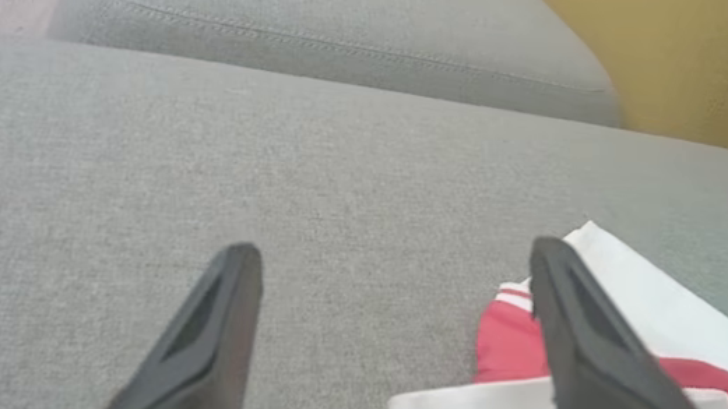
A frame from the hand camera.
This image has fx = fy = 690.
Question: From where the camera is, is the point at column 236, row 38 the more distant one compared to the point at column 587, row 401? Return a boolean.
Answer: True

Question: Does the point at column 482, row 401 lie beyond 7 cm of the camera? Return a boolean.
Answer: True

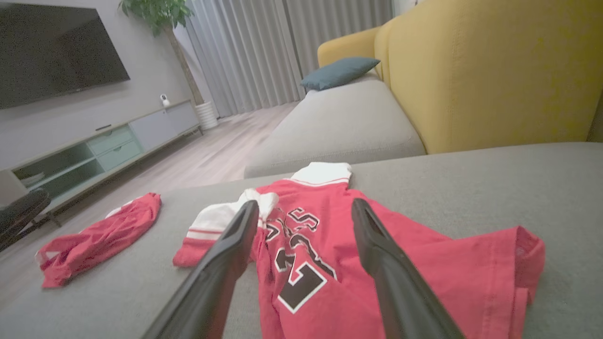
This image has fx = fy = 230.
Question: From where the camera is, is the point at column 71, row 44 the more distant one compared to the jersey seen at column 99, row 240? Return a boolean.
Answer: True

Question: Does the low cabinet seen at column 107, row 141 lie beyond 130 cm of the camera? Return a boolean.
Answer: True

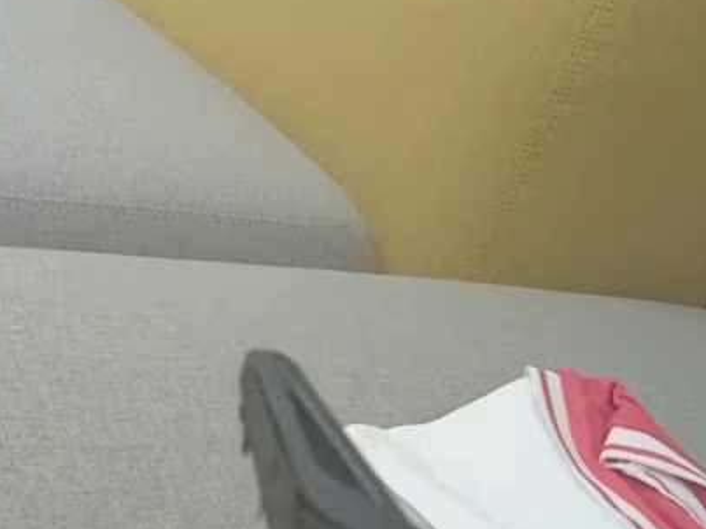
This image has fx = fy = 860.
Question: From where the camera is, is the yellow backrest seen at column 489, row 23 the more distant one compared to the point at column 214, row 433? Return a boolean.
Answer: True

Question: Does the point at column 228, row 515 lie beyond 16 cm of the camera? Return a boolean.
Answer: True

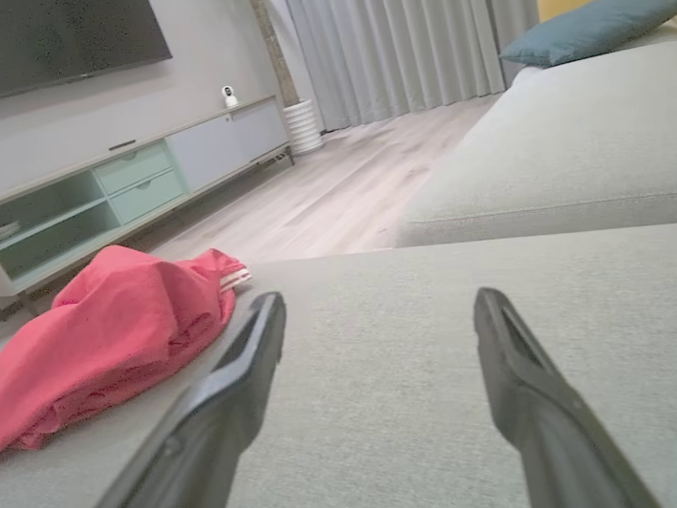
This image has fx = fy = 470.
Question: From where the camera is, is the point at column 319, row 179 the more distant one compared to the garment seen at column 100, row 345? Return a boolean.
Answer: True

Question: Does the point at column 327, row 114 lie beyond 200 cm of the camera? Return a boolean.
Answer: True

